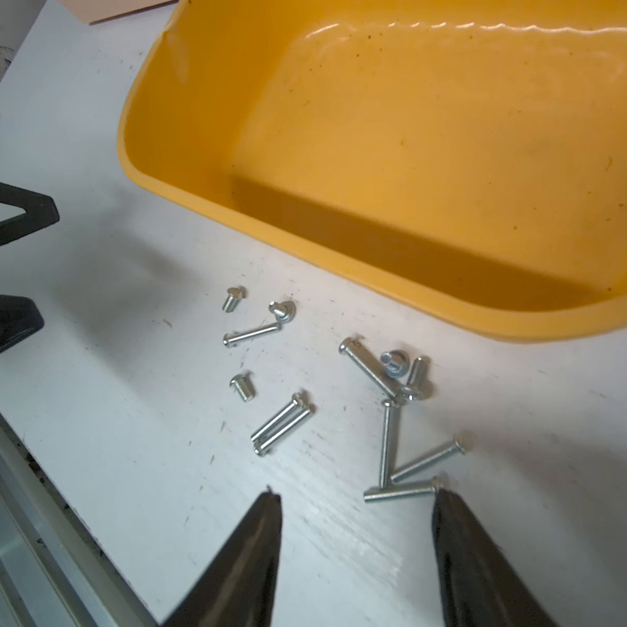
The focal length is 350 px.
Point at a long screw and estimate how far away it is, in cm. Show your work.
Pixel: (350, 347)
Edges: (343, 341), (399, 392)
Span in the image = sqrt((399 - 343)^2 + (392 - 341)^2) = 76 px
Physical span ≈ 3.4 cm
Depth = focal length * physical span / span in the image = 350 * 3.4 / 76 = 15.7 cm
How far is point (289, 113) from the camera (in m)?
0.220
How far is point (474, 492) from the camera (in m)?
0.133
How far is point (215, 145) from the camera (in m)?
0.227
